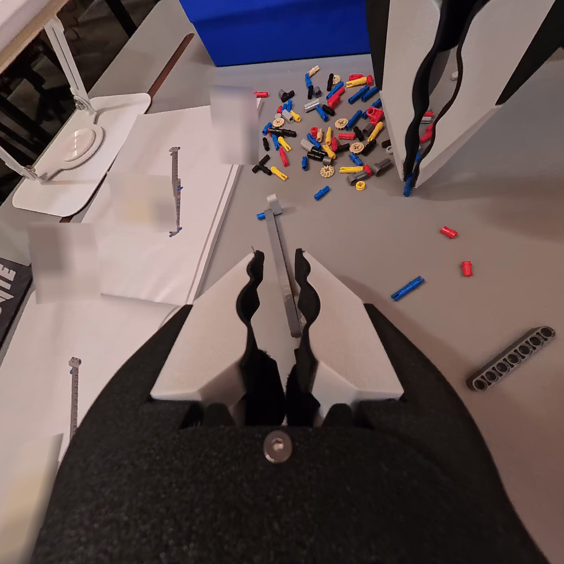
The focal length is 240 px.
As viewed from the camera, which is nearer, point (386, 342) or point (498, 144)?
point (386, 342)

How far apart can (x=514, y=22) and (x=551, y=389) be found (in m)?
0.18

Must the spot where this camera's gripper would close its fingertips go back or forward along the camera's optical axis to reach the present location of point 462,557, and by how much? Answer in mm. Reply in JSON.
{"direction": "back", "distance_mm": 116}

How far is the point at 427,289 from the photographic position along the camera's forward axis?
0.541 ft

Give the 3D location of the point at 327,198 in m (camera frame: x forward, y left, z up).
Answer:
(0.213, -0.041, 0.075)

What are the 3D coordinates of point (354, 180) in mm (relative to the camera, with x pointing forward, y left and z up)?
(205, -63, 88)

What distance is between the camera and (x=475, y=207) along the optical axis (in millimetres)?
176

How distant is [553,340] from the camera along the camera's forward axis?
137 mm

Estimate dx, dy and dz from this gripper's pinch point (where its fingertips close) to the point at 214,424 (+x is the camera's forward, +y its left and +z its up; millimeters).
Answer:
(-96, 16, -48)

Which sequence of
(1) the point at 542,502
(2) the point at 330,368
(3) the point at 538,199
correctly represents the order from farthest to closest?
(3) the point at 538,199, (1) the point at 542,502, (2) the point at 330,368

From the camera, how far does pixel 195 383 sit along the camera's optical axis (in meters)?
0.07

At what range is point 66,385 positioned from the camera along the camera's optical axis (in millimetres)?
205

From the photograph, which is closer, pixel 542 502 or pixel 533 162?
pixel 542 502

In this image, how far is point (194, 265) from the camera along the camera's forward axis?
0.22 meters

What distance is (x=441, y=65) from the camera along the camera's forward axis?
151 millimetres

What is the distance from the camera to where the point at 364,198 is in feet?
0.67

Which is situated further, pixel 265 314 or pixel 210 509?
pixel 265 314

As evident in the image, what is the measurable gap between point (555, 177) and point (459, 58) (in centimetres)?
12.8

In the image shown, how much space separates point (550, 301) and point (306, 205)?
0.18 meters

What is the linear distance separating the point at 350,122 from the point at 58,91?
2.61 m

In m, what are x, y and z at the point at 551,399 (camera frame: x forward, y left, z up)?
(0.129, -0.147, -0.064)

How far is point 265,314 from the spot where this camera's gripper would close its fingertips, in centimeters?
5.7

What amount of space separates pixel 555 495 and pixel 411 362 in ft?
0.43

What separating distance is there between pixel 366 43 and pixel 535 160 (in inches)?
8.37

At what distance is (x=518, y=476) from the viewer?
12.2 centimetres

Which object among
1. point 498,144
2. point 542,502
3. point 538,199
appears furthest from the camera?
point 498,144

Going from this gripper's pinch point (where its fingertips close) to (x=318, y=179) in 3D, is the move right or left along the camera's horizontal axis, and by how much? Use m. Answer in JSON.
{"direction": "right", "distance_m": 0.035}
